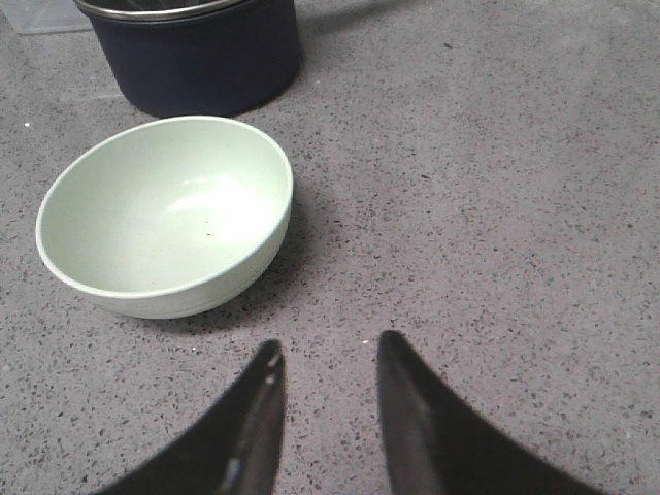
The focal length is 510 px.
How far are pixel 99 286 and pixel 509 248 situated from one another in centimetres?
23.5

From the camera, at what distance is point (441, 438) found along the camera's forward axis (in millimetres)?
72

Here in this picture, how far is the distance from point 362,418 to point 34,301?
0.205 m

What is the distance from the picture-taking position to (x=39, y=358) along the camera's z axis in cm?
27.7

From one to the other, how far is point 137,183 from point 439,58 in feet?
0.919

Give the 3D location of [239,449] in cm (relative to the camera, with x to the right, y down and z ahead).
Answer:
(-1.2, 3.0, 7.1)

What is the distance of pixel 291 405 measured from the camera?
248mm

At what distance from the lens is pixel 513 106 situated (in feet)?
1.294

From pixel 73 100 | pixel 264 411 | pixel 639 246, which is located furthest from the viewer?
pixel 73 100

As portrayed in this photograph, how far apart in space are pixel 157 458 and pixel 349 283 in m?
0.228

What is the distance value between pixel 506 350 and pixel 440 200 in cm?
11.1

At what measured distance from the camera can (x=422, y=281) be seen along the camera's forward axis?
0.292 m

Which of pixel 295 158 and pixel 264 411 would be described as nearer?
pixel 264 411

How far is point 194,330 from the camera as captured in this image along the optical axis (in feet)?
0.924

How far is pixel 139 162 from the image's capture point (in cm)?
32.2

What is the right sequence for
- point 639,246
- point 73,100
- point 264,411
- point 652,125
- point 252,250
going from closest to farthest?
point 264,411 < point 252,250 < point 639,246 < point 652,125 < point 73,100

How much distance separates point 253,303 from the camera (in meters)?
0.291

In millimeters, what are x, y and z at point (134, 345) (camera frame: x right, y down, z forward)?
(-104, 60, 278)

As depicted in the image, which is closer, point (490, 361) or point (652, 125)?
point (490, 361)

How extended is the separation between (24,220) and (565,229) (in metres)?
0.354

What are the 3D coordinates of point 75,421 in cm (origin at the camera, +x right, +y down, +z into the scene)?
(-12.3, 9.1, 25.2)

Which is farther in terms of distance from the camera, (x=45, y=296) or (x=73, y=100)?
(x=73, y=100)

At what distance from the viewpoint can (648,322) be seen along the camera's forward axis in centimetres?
26.5
